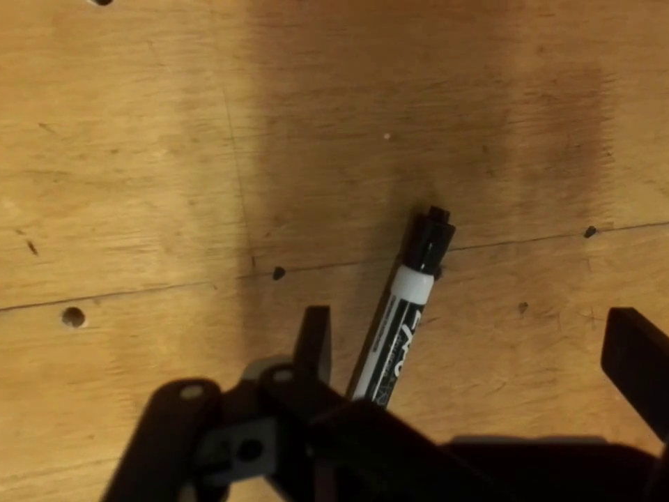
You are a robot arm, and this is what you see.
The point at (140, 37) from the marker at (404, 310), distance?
15.4 cm.
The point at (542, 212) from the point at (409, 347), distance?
8.8 cm.
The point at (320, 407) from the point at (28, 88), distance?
18.7 cm.
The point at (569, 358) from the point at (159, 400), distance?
20.8 cm.
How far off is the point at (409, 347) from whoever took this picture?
22.7 cm.
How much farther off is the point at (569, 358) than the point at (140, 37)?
3.8 cm.
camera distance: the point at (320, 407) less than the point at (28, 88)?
Yes.
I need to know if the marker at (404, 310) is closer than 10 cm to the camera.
No.
